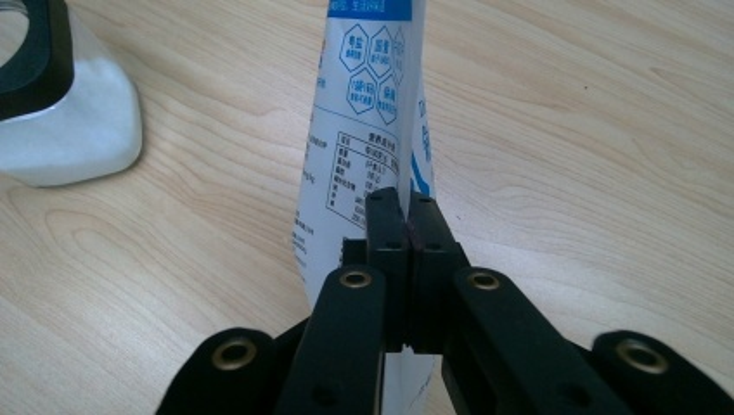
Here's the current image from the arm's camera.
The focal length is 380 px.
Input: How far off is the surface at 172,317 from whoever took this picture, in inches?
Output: Maybe 7.9 in.
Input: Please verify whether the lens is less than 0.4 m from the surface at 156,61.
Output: yes
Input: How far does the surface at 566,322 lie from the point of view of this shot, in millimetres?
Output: The depth is 203 mm.
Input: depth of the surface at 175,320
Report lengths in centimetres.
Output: Looks like 19.9 cm.
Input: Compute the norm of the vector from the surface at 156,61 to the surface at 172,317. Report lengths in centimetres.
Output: Looks like 17.1 cm.
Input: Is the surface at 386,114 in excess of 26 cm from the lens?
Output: no
